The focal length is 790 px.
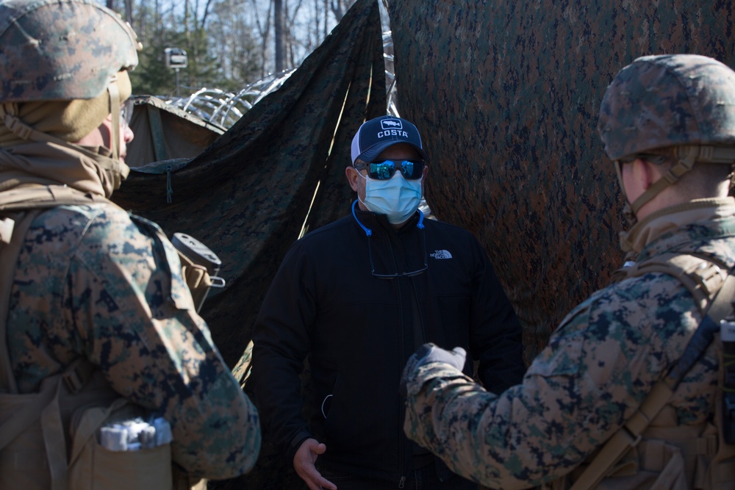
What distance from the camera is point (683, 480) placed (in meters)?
1.86

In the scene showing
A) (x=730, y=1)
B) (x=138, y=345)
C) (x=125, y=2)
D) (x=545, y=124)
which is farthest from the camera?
(x=125, y=2)

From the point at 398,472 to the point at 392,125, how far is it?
1.35m

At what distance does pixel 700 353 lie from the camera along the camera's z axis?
72.2 inches

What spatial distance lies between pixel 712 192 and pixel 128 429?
1532mm

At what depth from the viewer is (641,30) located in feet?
10.3

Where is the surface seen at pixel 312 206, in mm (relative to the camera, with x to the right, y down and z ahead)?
(-290, -206, 4199)

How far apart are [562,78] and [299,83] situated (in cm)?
138

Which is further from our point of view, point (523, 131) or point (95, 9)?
point (523, 131)

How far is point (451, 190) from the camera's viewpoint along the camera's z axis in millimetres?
4242

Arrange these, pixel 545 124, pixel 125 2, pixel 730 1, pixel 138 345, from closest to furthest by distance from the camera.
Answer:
pixel 138 345 → pixel 730 1 → pixel 545 124 → pixel 125 2

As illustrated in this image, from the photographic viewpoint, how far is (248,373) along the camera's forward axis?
3.99 meters

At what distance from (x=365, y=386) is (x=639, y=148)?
1392mm

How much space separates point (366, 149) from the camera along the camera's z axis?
320cm

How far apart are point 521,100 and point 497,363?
1356mm

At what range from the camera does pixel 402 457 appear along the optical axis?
9.39 feet

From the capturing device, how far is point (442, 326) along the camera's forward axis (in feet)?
9.84

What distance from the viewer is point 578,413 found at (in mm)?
1851

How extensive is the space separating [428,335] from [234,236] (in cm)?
147

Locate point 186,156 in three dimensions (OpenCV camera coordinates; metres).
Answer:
(-1.54, -0.75, 6.76)

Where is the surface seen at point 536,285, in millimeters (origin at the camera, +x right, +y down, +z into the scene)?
(817, 195, 3826)

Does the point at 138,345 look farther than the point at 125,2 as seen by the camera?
No
